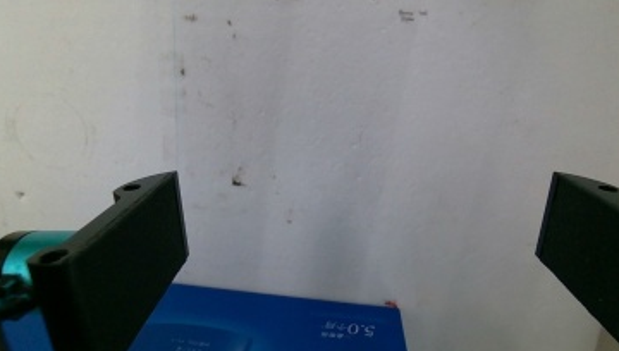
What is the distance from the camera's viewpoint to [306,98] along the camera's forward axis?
0.23 metres

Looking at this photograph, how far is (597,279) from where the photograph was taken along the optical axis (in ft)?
0.25

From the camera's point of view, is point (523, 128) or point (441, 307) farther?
point (441, 307)

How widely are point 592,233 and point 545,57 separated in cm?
16.7

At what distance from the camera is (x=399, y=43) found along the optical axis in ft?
0.70

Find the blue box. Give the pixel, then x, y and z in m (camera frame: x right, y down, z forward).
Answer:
(257, 339), at (-0.030, 0.096, 0.218)

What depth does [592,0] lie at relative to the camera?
196 mm

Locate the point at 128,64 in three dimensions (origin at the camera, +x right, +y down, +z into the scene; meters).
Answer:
(-0.112, -0.069, 0.237)

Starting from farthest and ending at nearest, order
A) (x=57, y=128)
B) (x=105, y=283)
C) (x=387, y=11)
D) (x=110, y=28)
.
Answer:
1. (x=57, y=128)
2. (x=110, y=28)
3. (x=387, y=11)
4. (x=105, y=283)

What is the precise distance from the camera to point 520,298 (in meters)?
0.25

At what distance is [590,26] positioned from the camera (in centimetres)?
19.9

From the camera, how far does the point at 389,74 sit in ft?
0.72

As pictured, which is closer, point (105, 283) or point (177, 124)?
point (105, 283)

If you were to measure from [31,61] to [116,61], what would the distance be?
0.06 m

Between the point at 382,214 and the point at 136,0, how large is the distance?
0.20m

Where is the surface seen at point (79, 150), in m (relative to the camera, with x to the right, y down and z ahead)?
(-0.152, -0.017, 0.255)

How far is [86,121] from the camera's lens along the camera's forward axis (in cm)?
24.9

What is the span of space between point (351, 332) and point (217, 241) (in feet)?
0.35
